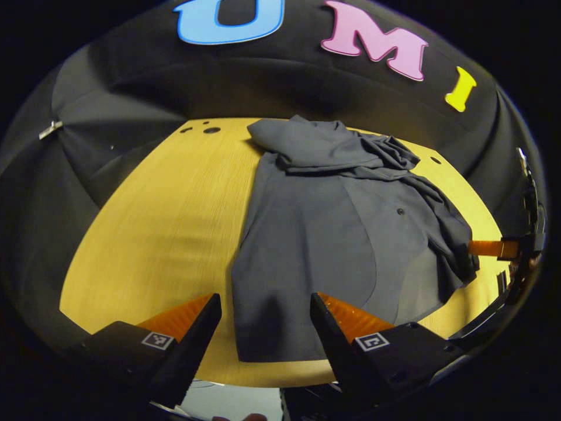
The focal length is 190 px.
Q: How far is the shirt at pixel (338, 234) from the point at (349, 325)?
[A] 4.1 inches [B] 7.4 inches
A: B
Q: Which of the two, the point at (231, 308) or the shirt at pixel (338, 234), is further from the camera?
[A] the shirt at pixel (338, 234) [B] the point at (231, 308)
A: A
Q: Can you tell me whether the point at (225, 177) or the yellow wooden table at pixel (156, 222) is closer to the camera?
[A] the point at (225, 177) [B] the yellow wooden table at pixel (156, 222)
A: B
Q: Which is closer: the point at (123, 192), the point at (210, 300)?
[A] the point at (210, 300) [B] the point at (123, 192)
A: A
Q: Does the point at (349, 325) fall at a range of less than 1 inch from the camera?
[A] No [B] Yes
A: A
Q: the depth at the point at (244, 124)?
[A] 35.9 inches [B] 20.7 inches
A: B
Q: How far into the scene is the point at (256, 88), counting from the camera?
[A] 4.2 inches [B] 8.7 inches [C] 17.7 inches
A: C
